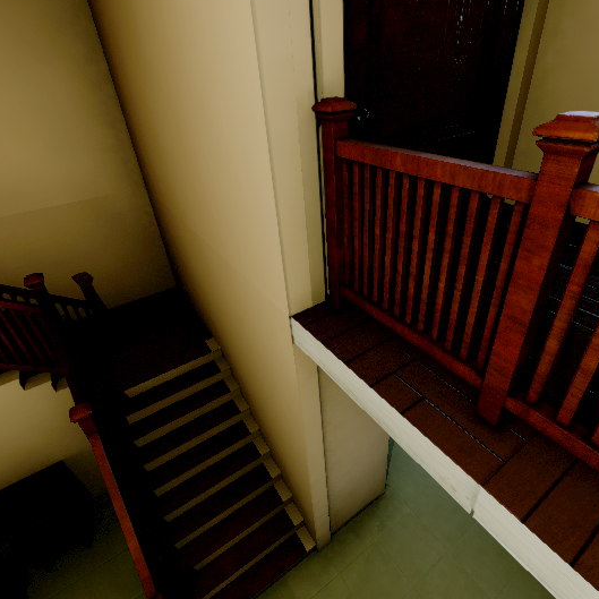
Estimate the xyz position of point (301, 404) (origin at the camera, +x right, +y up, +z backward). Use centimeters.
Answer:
(2, -73, -253)

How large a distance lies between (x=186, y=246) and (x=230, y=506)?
265 cm

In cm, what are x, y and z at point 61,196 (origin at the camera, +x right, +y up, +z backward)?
(-270, 118, -428)

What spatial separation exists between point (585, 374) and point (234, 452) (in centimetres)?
359

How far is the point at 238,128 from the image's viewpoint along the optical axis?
1779 mm

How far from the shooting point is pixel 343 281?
2.02 metres

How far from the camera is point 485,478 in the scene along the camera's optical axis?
1222 mm

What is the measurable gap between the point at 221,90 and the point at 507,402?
188cm

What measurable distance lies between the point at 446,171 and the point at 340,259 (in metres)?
0.84

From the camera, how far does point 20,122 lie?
382 centimetres

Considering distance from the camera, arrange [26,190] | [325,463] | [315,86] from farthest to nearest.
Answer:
[26,190], [325,463], [315,86]

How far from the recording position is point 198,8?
1.68 m

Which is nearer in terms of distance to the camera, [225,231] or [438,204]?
[438,204]

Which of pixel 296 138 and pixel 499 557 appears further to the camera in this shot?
pixel 499 557

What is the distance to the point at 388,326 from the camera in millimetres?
1756

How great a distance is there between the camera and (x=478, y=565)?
11.5ft

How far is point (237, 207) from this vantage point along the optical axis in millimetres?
2183

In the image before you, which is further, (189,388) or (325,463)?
(189,388)

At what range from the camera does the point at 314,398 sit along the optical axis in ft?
8.45

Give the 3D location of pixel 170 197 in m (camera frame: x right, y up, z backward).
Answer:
(-1.27, 1.02, -3.66)

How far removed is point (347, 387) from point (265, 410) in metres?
1.85

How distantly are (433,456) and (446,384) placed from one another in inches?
13.1

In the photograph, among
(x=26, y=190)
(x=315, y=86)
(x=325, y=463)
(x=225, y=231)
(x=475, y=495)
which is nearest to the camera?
(x=475, y=495)
